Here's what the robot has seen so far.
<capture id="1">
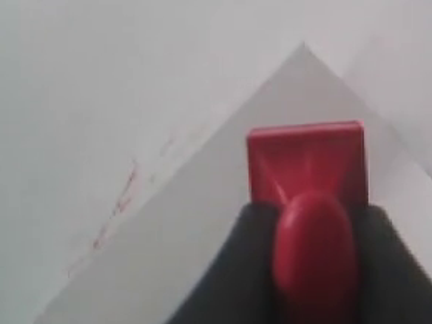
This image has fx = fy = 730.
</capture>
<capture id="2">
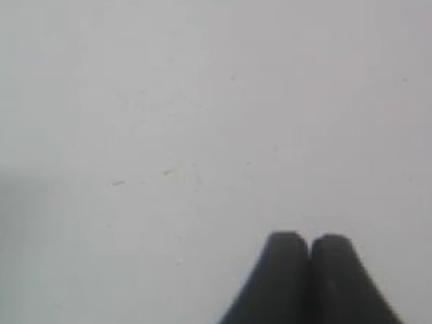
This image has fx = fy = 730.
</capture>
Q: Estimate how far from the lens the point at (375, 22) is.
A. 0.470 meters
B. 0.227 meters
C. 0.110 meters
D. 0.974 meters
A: A.
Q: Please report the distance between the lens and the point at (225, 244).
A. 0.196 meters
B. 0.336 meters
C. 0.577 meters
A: B.
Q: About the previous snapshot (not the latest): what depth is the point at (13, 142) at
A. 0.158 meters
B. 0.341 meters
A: B.
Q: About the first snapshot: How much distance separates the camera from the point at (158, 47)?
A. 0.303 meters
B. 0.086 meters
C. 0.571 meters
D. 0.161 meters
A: A.
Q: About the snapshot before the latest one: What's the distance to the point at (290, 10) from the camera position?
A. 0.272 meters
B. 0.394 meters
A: A.
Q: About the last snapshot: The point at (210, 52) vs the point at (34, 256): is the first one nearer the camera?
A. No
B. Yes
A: A.
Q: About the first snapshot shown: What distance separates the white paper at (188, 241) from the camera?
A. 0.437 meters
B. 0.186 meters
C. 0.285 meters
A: C.
